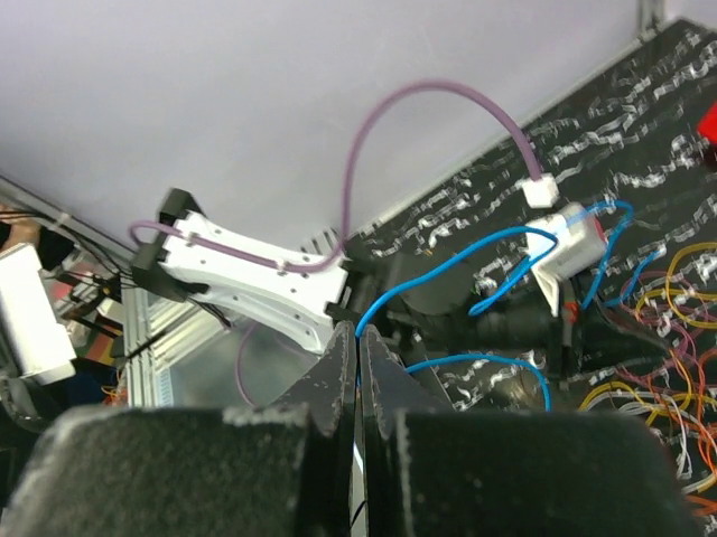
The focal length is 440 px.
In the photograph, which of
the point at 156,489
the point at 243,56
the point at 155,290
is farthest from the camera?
the point at 243,56

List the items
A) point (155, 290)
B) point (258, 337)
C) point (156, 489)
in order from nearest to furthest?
point (156, 489) < point (155, 290) < point (258, 337)

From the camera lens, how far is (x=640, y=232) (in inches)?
25.10

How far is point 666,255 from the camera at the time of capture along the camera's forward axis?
1.992ft

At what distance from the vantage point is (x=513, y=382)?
0.62m

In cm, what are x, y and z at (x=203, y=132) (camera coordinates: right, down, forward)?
(-25.1, -22.1, 68.6)

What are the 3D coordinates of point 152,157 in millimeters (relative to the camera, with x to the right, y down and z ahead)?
(-331, -183, 686)

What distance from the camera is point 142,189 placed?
719mm

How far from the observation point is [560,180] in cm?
73.6

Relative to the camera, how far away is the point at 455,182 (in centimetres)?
83.5

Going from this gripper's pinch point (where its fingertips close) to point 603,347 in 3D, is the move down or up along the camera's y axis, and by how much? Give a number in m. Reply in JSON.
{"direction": "down", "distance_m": 0.043}

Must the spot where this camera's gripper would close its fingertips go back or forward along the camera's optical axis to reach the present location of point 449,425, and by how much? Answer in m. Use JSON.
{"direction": "back", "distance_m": 0.116}

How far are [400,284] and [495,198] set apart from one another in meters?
0.51

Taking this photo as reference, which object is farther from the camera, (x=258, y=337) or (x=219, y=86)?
(x=258, y=337)

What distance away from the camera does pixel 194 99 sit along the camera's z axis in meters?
0.65

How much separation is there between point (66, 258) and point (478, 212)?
28.03 inches

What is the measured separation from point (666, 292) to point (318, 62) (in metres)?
0.60

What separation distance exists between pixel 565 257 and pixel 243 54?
0.53 m

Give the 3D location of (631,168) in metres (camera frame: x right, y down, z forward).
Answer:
(0.425, -0.166, 0.688)

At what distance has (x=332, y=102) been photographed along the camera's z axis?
727mm

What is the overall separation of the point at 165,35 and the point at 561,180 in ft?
2.09

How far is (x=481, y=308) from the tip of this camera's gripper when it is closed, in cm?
23.5

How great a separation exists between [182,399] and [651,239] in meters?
0.90

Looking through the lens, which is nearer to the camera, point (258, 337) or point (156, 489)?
point (156, 489)

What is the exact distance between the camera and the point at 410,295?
33.4cm

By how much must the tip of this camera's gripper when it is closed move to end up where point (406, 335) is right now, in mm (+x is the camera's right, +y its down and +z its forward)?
(42, 38, 256)

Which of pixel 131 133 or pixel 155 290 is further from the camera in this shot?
pixel 131 133
